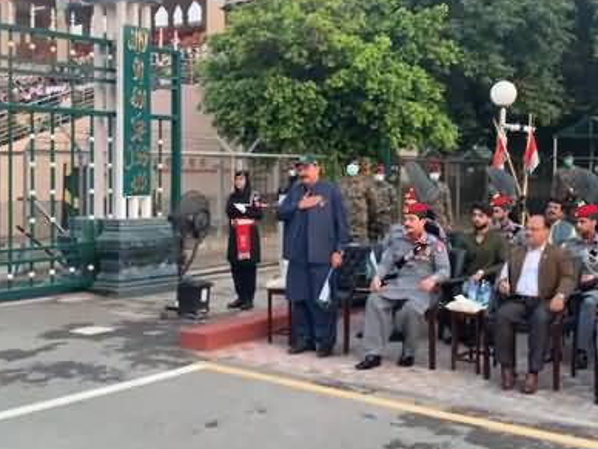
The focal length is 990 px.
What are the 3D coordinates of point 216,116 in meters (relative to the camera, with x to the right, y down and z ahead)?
(-1.39, -1.82, 16.59)

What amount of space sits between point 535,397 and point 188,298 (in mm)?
4079

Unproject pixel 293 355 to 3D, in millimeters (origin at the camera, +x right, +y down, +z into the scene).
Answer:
(-47, 1120, 8427)

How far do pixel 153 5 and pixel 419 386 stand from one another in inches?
266

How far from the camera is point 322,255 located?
8.27 meters

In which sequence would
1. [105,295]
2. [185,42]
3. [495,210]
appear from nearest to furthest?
[495,210]
[105,295]
[185,42]

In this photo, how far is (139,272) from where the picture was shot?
38.5 feet

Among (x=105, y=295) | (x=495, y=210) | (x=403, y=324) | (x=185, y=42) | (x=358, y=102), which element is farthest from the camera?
(x=185, y=42)

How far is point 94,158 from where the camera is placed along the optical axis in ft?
38.8

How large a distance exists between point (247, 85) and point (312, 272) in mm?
7751

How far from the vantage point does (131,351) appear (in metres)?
8.48

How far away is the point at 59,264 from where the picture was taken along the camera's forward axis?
11718 millimetres

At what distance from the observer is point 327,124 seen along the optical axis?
15.8 meters

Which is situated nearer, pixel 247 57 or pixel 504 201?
pixel 504 201

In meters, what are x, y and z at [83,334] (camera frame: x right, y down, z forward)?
(-2.03, 1.03, 9.19)

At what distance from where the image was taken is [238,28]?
1609 centimetres

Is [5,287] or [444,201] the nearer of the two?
[5,287]

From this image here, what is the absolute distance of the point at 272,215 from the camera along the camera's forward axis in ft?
57.7

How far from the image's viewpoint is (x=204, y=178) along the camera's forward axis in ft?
54.3

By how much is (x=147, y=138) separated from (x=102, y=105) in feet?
2.18

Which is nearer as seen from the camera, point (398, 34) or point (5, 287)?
point (5, 287)

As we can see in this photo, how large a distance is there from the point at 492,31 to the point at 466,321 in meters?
12.8

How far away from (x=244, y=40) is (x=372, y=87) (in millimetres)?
2198
